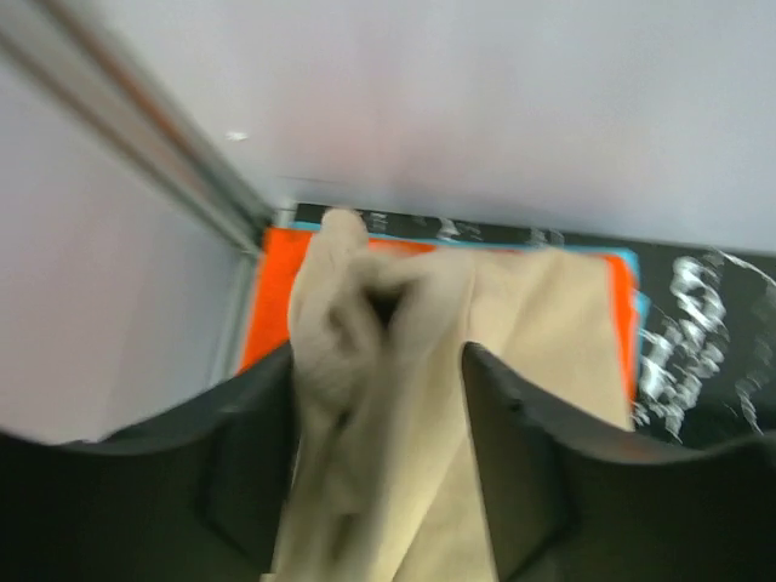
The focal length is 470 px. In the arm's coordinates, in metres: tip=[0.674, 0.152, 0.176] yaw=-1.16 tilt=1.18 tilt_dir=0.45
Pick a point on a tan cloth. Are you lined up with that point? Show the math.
Tan cloth: pixel (392, 469)
Going straight down, the gripper lands at: (383, 356)
Offset right in the image ≈ 0.003 m
Offset up in the image ≈ -0.034 m
Image right, in the arm's axes = (cos(yaw), sin(yaw)) = (cos(-1.16), sin(-1.16)) = (0.399, -0.917)
Image up, in the arm's axes = (-sin(yaw), cos(yaw)) = (0.917, 0.399)
Move = offset right × image right + offset up × image up = 0.003 × (0.399, -0.917) + (-0.034) × (0.917, 0.399) = (-0.030, -0.016) m
Goal = tip + move = (0.674, 0.152) + (-0.030, -0.016) = (0.644, 0.136) m
Distance to move = √((-0.030)² + (-0.016)²) = 0.034 m
Lined up (within 0.02 m)? 0.034 ≥ 0.02, so no
